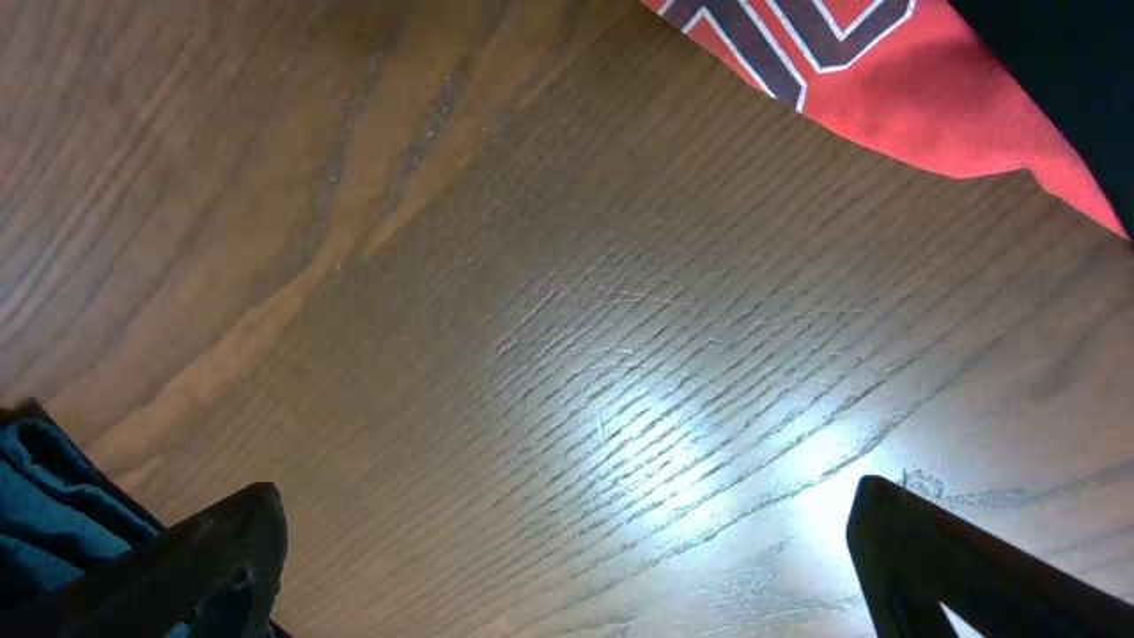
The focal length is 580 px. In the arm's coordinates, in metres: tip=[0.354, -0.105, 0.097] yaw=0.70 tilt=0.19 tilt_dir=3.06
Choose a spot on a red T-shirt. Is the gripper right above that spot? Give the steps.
Red T-shirt: at (879, 64)
Going straight down, the gripper lands at: (606, 325)
Gap right in the image ≈ 0.073 m
Gap up in the image ≈ 0.081 m
Image right, in the arm's axes = (cos(yaw), sin(yaw)) = (cos(0.70), sin(0.70)) = (0.765, 0.644)
Image up, in the arm's axes = (-sin(yaw), cos(yaw)) = (-0.644, 0.765)
Move = gap right · image right + gap up · image up = 0.073 · (0.765, 0.644) + 0.081 · (-0.644, 0.765) = (0.004, 0.109) m
Target = tip + move = (0.354, -0.105) + (0.004, 0.109) = (0.358, 0.004) m
Distance to move = √(0.004² + 0.109²) = 0.109 m
Lined up (within 0.02 m)? 0.109 ≥ 0.02, so no
